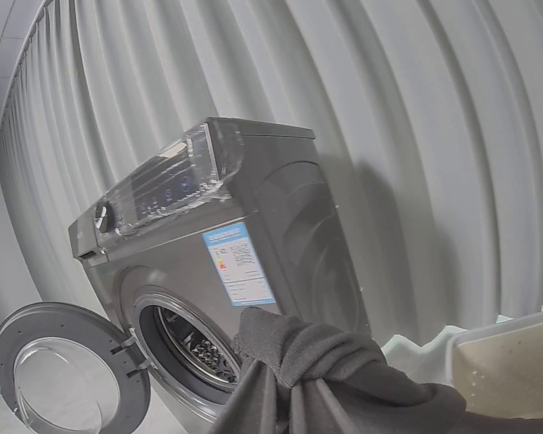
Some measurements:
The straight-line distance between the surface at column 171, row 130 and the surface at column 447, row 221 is 1.121 m.
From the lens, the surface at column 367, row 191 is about 0.780 m away.
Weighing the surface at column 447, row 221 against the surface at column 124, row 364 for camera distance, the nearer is the surface at column 124, row 364.
